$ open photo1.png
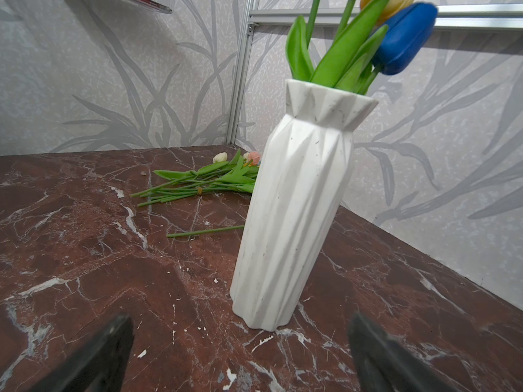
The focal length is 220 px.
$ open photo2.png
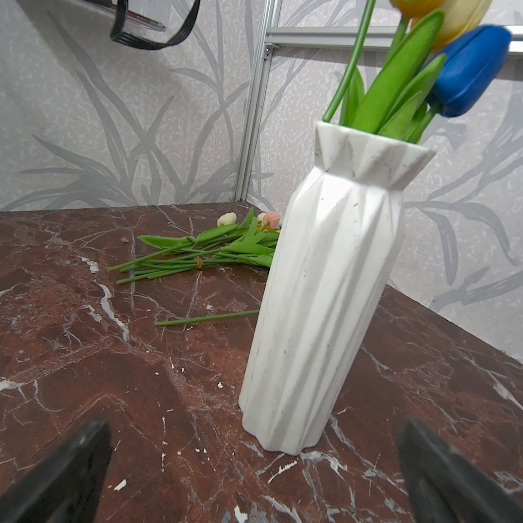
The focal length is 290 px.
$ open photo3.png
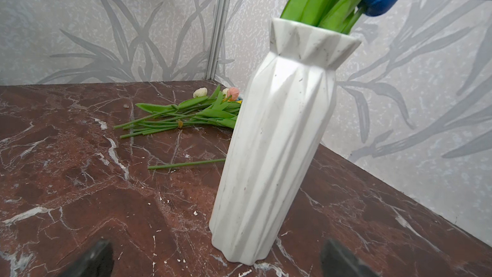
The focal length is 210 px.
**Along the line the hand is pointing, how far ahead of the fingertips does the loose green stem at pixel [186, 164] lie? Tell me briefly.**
25.0 centimeters more.

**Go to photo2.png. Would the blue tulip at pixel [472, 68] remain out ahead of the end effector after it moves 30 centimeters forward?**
no

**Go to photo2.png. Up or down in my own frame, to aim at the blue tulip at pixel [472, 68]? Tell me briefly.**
Camera frame says up.

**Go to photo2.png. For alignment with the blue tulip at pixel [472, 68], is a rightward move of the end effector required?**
yes

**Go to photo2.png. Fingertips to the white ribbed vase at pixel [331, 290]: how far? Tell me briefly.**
It measures 10.8 centimeters.

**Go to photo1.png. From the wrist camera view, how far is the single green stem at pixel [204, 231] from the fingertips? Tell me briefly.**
About 29.3 centimeters from the single green stem at pixel [204, 231].

